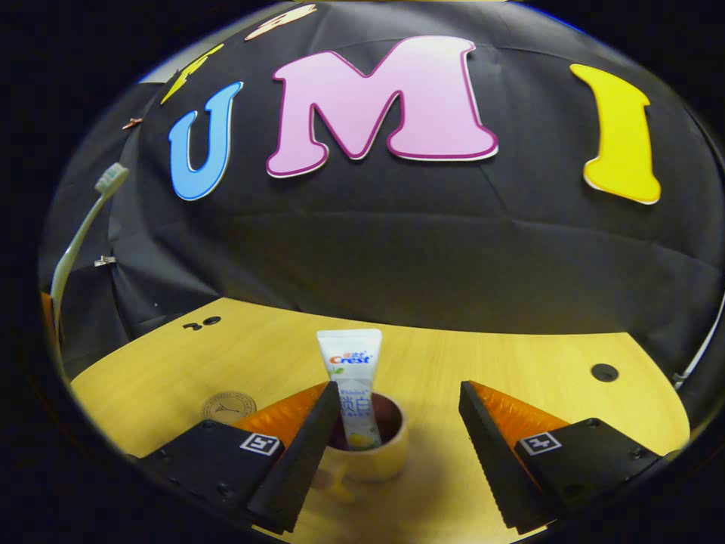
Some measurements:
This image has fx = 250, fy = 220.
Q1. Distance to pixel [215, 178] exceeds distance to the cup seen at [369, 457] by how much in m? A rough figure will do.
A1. 0.31 m

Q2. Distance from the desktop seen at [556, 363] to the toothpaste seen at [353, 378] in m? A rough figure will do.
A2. 0.31 m

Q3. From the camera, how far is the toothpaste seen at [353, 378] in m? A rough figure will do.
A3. 0.16 m

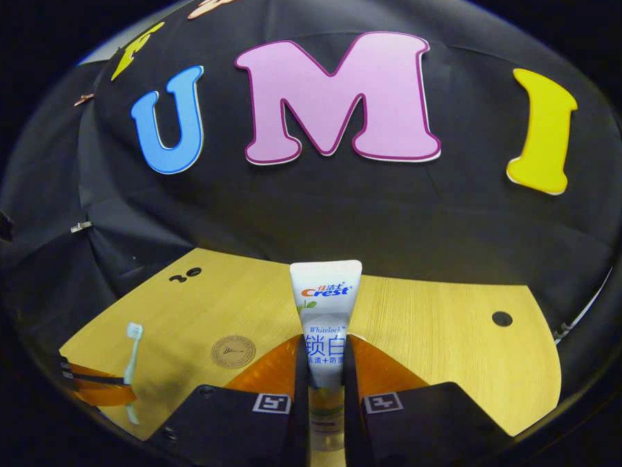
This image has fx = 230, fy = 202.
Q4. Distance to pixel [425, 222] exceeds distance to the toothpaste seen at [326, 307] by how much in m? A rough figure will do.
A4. 0.27 m

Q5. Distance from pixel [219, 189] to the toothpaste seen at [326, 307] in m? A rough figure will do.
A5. 0.49 m

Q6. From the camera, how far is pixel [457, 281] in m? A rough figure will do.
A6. 0.45 m

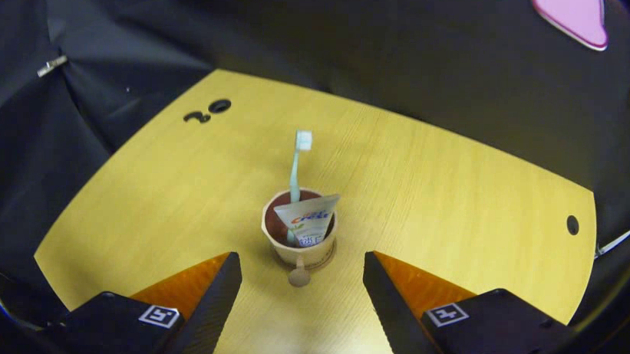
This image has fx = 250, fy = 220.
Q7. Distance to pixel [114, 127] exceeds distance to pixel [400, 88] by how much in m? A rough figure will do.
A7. 0.22 m

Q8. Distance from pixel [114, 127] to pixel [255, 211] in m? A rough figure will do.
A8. 0.69 m

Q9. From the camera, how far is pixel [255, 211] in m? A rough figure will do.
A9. 0.36 m

